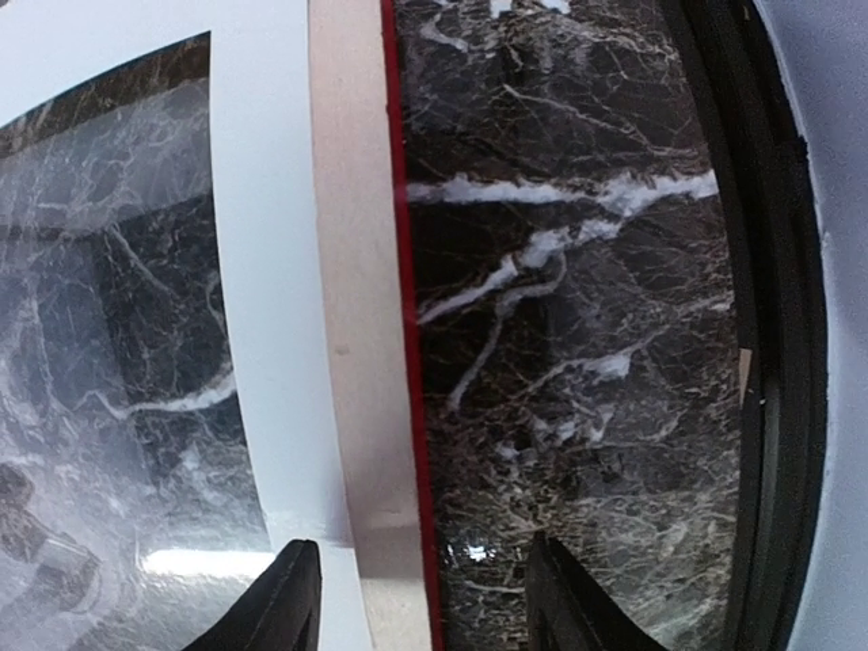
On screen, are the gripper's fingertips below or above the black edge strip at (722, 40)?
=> below
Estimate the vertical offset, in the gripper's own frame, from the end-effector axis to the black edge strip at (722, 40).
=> up: 12.1 centimeters
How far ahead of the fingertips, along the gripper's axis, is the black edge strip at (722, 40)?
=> approximately 6.4 centimeters
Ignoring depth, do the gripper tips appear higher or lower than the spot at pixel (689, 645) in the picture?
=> higher
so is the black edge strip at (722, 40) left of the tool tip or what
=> no
